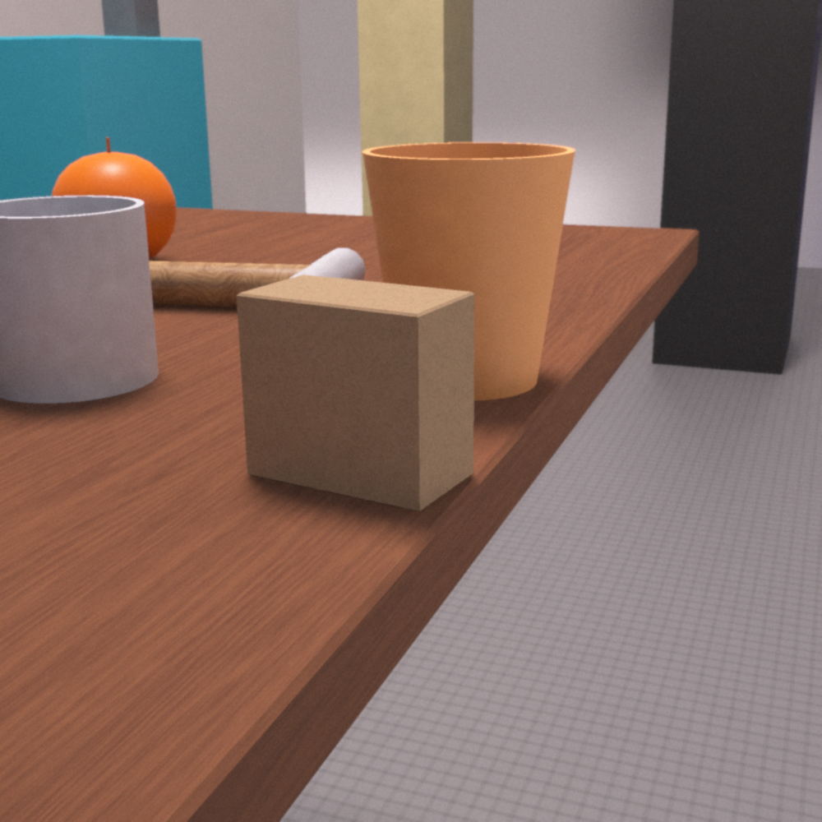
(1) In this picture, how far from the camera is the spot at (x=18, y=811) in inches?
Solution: 8
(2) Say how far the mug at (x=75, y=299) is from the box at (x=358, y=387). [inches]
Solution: 6
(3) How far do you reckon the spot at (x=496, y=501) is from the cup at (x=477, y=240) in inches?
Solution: 4
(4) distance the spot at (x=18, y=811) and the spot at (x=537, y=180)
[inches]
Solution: 12
